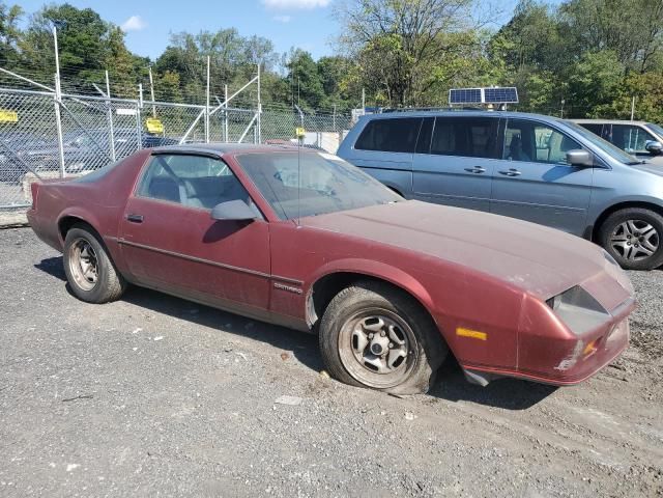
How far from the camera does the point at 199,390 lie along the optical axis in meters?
3.45

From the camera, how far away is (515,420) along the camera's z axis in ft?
10.3

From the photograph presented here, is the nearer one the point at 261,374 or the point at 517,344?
the point at 517,344

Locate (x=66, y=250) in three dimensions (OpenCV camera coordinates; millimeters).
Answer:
(-2379, 14, 5168)

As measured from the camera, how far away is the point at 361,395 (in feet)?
11.1

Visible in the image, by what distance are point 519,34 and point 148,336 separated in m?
68.2

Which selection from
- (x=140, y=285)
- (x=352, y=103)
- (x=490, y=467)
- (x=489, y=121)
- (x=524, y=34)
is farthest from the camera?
(x=524, y=34)

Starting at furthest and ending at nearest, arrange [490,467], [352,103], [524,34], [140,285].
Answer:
[524,34] > [352,103] > [140,285] > [490,467]

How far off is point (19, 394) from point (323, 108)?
1762 cm

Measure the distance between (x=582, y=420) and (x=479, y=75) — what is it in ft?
60.4

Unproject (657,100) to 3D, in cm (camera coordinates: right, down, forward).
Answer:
(2013, -919, 3553)

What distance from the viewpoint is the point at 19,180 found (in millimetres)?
11938

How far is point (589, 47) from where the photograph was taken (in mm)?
51062

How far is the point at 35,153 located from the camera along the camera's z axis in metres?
11.4

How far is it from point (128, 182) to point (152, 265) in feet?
2.54

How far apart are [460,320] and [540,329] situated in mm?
394

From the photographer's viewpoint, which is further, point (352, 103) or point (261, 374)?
point (352, 103)

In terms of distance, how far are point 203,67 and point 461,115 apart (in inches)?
1797

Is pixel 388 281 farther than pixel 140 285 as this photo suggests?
No

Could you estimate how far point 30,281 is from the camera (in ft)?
18.9

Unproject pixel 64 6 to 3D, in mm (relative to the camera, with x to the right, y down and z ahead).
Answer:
(-32704, -29656, 70500)

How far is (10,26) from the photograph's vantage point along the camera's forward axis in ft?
153

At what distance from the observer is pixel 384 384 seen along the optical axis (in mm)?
3354
